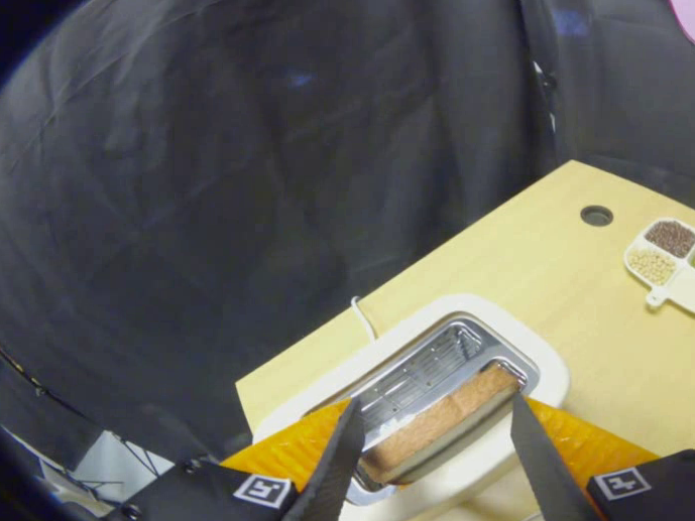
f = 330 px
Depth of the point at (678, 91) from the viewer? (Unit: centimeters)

roughly 27.1 centimetres

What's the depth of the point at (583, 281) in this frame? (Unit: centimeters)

roughly 33.9 centimetres

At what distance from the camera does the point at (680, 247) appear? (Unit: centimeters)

roughly 27.3 centimetres

